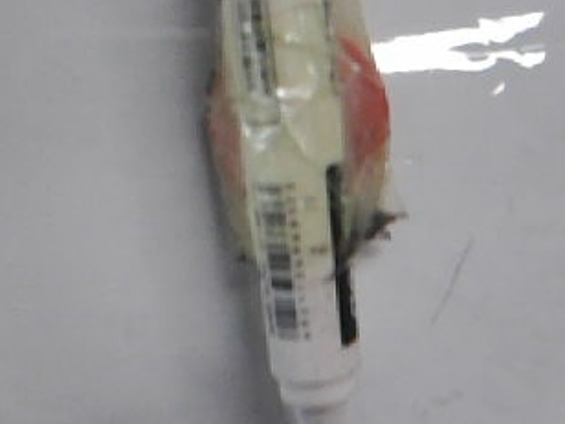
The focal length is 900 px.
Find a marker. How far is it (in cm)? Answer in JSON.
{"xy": [296, 180], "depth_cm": 13.2}
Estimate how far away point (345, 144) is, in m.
0.137
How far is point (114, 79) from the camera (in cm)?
14.9
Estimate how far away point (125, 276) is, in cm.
15.5
